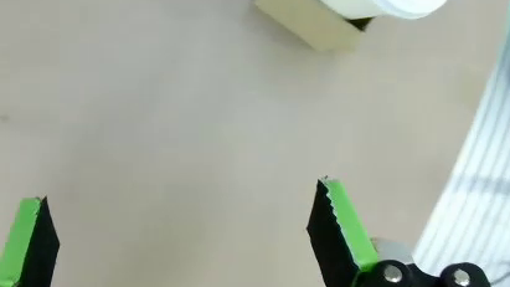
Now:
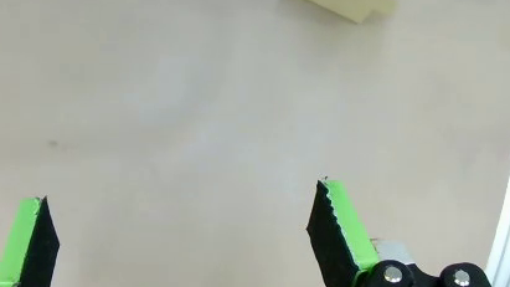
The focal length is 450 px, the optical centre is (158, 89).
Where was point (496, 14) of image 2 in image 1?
[458, 66]
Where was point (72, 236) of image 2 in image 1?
[12, 208]
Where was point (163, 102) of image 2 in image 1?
[114, 95]
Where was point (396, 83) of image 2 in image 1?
[341, 116]
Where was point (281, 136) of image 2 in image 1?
[221, 147]
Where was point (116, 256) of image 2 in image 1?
hidden
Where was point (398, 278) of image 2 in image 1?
on the gripper
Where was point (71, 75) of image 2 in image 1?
[30, 52]
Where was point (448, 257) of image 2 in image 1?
hidden
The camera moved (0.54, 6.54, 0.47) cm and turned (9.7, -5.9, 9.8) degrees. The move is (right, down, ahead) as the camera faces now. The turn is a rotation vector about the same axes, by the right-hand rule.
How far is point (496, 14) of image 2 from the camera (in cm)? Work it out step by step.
Same point in image 1: (458, 66)
Lens distortion: too large to triangulate
Depth by eye ≈ 38.9 cm
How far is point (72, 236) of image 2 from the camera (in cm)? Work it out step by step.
Same point in image 1: (12, 208)
Lens distortion: too large to triangulate
Depth by eye ≈ 37.6 cm
